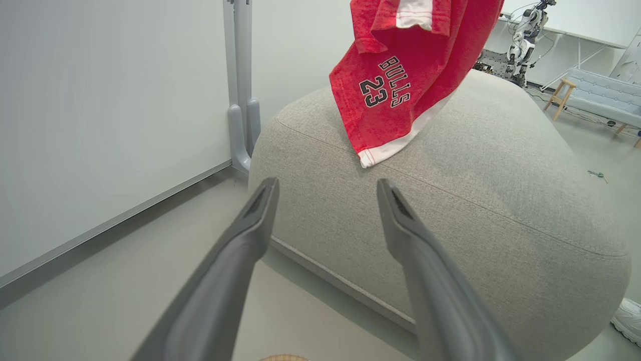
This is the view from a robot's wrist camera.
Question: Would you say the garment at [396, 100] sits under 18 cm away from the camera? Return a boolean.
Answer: False

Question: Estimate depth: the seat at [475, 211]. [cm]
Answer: Approximately 28.5 cm

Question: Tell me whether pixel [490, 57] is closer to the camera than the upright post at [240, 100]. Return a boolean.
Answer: False

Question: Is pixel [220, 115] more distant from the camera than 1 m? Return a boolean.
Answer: False

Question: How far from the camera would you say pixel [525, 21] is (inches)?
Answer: Approximately 84.7 in

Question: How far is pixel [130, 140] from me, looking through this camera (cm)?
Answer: Approximately 45.3 cm

